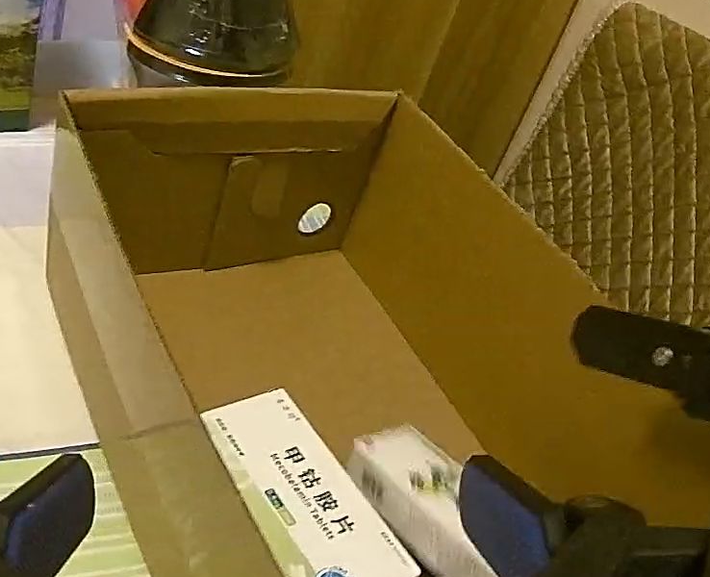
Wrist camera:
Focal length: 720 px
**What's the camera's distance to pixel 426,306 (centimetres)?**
44.9 centimetres

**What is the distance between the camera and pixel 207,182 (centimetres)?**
40.4 centimetres

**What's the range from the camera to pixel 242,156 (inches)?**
15.9 inches

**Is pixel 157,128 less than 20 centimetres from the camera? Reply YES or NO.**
NO

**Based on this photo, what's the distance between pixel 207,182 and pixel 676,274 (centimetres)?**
56.4 centimetres

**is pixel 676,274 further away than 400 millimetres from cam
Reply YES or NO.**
YES

